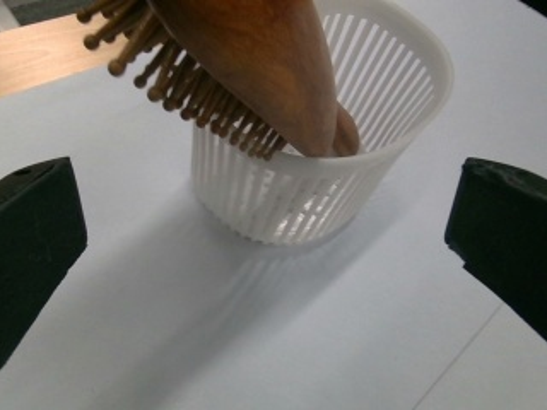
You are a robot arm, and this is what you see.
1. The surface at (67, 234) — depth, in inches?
I'd say 3.0 inches.
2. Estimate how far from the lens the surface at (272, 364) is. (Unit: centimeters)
Approximately 18.9 centimeters.
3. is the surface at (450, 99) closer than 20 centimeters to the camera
No
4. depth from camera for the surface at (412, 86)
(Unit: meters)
Its depth is about 0.215 meters.
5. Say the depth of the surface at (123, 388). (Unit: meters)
About 0.167 meters from the camera.
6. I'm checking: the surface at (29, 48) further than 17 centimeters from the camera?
Yes
